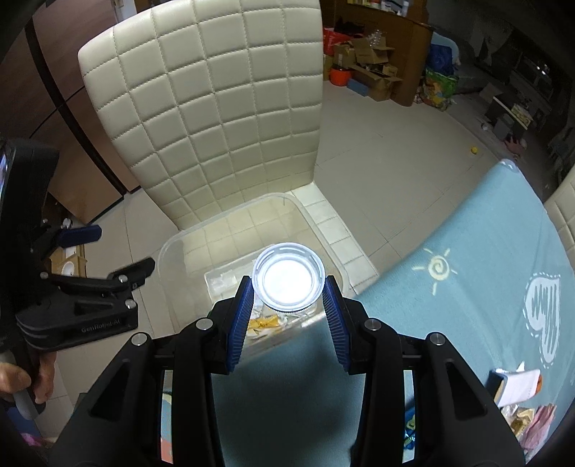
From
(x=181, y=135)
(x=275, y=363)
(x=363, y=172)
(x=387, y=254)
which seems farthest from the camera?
(x=363, y=172)

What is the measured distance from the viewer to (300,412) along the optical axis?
117mm

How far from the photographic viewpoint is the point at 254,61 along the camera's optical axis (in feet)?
0.89

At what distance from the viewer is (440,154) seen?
130.3 centimetres

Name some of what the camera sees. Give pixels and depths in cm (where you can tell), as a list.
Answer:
- small white box (517,384)
- blue wrapper (409,431)
- white round plastic lid (286,280): 13.1 cm
- bin (173,252): 34.8 cm
- teal tablecloth (468,287): 15.0 cm

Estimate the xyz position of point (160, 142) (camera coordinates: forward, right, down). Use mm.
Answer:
(310, -213, -149)

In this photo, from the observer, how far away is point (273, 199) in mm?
379

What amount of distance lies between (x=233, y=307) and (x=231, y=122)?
35.1 cm

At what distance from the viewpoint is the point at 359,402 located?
0.12 m

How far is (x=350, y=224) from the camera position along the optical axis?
105.4 centimetres

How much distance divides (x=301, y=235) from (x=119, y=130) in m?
0.36

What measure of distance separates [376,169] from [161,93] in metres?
1.22

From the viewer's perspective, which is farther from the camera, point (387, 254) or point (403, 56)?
point (403, 56)

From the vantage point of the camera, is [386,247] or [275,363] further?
[386,247]

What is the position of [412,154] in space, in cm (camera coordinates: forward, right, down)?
(128.9, 86.2, -52.6)

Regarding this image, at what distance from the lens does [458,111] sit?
5.570 ft

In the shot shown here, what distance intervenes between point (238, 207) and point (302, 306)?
27.9 centimetres

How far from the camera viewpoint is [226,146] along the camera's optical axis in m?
0.39
